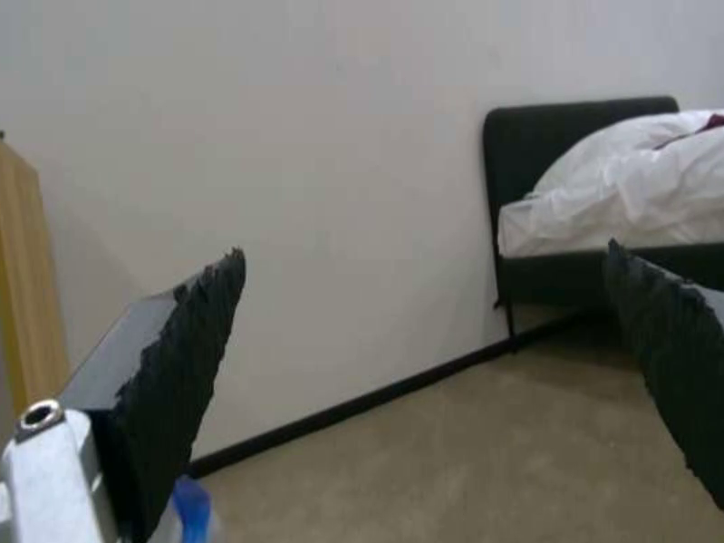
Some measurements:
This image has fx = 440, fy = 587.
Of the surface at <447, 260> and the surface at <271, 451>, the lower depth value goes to the surface at <271, 451>.
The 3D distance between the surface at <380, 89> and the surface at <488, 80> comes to 0.57 m.
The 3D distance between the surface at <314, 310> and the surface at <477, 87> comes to 1.08 m.
